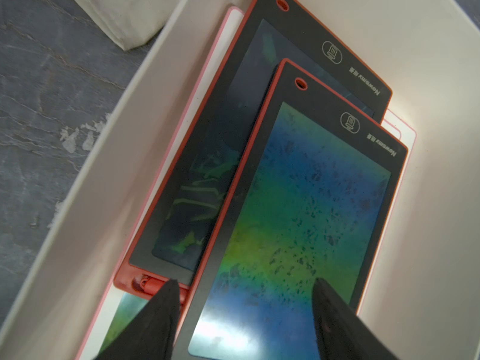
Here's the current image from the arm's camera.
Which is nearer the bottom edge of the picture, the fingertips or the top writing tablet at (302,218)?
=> the fingertips
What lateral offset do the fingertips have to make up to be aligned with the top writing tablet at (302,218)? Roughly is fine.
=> 47 mm to the right
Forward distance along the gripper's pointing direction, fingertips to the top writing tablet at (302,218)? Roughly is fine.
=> 63 mm
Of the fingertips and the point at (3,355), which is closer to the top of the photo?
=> the fingertips
